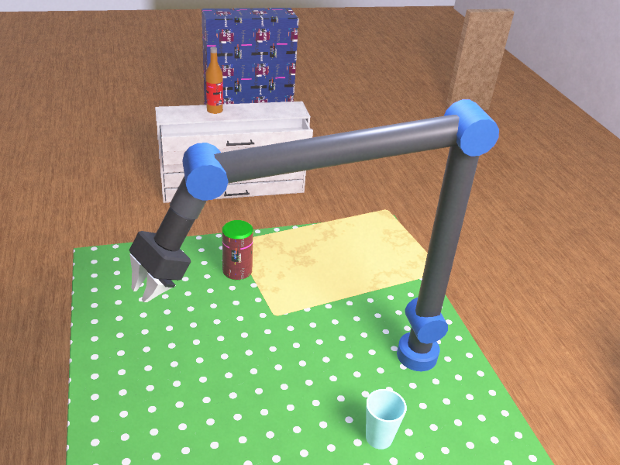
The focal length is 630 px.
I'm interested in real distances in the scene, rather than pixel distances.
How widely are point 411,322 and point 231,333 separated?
360 millimetres

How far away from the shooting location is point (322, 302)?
135.1cm

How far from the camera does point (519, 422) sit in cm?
113.7

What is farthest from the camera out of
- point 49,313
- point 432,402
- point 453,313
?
point 49,313

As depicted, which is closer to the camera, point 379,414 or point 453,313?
point 379,414

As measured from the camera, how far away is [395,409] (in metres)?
1.07

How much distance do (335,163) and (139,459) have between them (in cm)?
57.3

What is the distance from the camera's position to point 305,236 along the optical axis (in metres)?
1.53

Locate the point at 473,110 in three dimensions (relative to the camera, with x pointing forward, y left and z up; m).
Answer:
(0.921, -0.240, 0.178)

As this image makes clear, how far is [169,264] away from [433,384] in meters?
0.57

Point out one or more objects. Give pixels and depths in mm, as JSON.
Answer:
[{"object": "can", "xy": [237, 249], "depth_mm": 1333}, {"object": "cup", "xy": [384, 410], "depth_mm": 1084}]

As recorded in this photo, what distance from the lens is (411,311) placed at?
46.46 inches

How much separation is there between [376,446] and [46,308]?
5.926ft

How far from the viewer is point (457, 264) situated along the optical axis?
2.87m

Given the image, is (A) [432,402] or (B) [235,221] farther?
(B) [235,221]

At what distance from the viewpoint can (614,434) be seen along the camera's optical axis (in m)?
2.18

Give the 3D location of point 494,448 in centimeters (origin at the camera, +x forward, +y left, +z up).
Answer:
(109.0, -32.0, -37.3)

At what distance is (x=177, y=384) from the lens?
1.15 metres
